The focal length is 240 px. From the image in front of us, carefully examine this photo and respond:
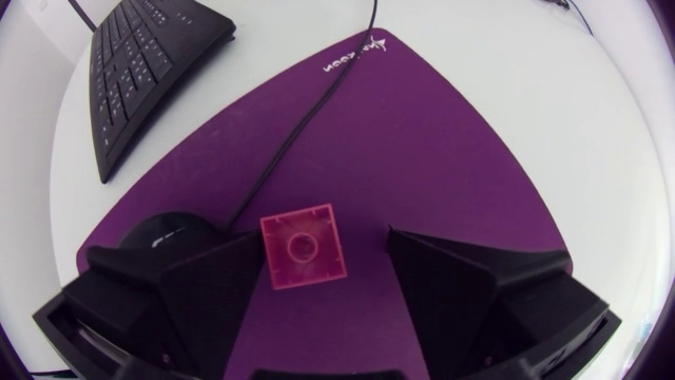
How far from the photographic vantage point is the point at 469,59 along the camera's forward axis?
0.501 feet

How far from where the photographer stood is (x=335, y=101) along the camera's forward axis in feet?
0.46

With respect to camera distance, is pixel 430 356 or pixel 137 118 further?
pixel 137 118

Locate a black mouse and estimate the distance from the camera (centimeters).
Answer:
[164, 228], 9.8 centimeters

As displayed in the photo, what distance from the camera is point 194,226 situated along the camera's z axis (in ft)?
0.34

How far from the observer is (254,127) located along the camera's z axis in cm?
14.0

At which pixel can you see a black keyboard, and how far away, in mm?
(148, 63), 146 mm

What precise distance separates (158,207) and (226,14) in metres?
0.20

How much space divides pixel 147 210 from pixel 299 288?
11.4 centimetres

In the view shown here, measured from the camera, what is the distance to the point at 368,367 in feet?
0.30

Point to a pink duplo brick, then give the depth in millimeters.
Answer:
[304,246], 101 millimeters

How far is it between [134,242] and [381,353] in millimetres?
140

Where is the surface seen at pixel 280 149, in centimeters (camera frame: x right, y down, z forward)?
(-2.7, -1.3, 13.2)

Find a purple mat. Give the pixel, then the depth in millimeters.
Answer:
(423, 137), 130 millimeters

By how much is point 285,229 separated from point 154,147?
12.7cm

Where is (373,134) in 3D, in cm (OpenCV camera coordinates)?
(2.6, -2.1, 13.3)

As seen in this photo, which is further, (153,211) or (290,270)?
(153,211)

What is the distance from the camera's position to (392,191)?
12.2cm

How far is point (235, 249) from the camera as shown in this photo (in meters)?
0.07

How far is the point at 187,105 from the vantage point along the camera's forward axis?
6.08 inches
